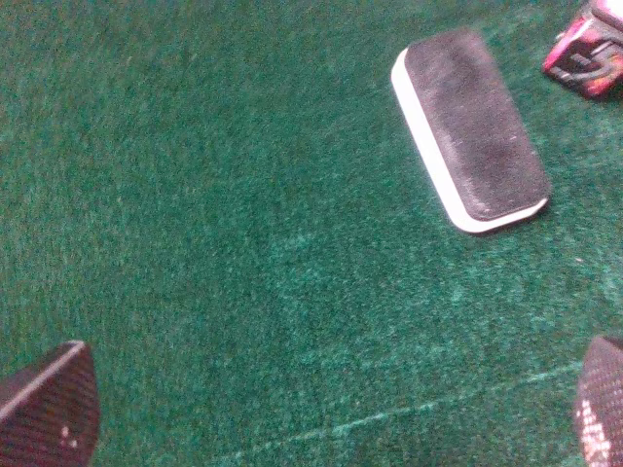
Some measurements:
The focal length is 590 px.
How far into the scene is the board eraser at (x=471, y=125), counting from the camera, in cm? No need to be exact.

36 centimetres

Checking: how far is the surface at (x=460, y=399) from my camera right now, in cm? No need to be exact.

36 centimetres

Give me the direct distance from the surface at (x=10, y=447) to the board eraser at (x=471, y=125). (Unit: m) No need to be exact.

0.32 metres

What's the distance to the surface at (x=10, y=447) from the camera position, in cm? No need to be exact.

9 centimetres

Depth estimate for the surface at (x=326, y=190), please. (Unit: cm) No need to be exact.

39 centimetres

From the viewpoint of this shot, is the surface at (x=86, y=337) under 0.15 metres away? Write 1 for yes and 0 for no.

0

